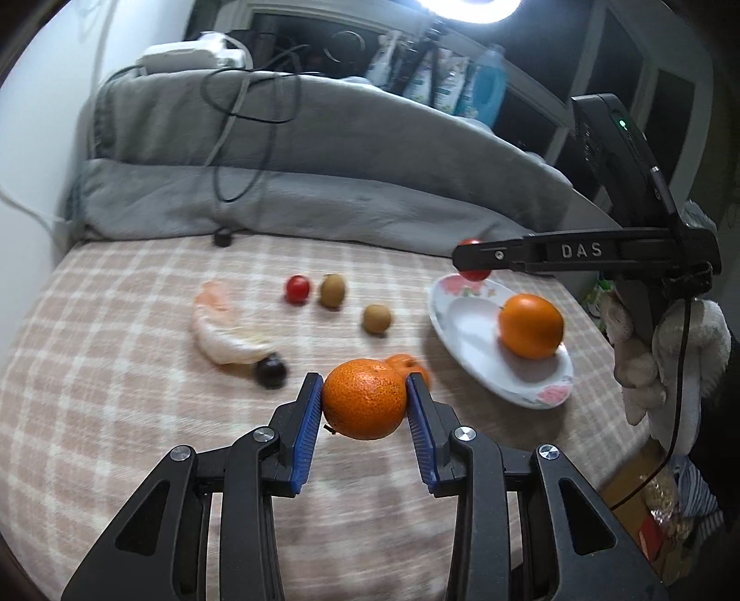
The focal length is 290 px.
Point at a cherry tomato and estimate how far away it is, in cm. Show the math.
Position in the image: (296, 286)
Endpoints: (298, 275), (298, 303)
Size in the image = 303 - 275 = 28 px
Physical size ≈ 2.5 cm
Distance from the camera = focal length · physical size / size in the image = 290 · 2.5 / 28 = 25.9 cm
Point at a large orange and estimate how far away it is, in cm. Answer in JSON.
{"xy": [363, 395], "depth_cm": 10.5}
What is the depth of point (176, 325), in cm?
19.4
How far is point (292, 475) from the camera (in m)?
0.067
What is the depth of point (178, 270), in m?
0.239
